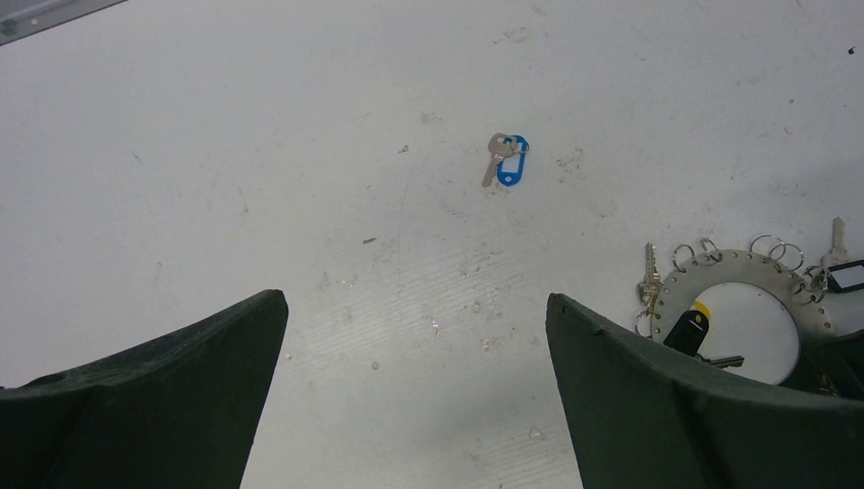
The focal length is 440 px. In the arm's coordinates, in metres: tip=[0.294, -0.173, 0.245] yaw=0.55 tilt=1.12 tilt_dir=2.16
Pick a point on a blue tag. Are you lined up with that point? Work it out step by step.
Blue tag: at (508, 177)
Where the gripper would land if it went straight down: (448, 334)
Gap right in the image: about 0.056 m
Gap up in the image: about 0.139 m
Image right, in the arm's axes = (cos(yaw), sin(yaw)) = (cos(0.55), sin(0.55)) = (0.853, 0.523)
Image up, in the arm's axes = (-sin(yaw), cos(yaw)) = (-0.523, 0.853)
Move = gap right * image right + gap up * image up = 0.056 * (0.853, 0.523) + 0.139 * (-0.523, 0.853) = (-0.025, 0.148) m
Goal = tip + move = (0.294, -0.173) + (-0.025, 0.148) = (0.269, -0.025) m
Distance to move = sqrt((-0.025)^2 + 0.148^2) = 0.150 m
Lined up (within 0.02 m)? 0.150 >= 0.02, so no
